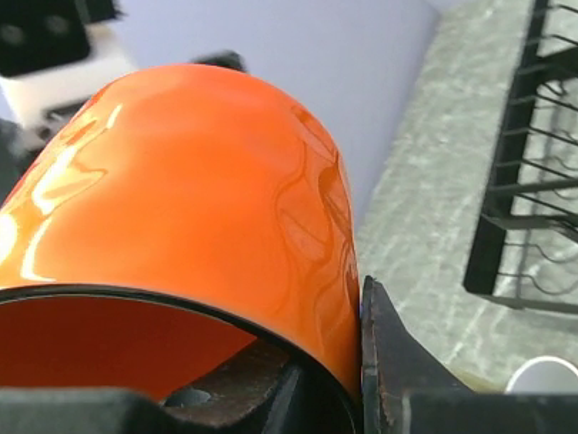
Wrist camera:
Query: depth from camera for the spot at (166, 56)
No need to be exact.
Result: 83 cm
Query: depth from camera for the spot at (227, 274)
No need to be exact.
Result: 10 cm
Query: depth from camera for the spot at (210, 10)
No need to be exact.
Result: 85 cm
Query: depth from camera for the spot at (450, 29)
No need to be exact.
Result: 94 cm
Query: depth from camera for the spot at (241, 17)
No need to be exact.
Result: 87 cm
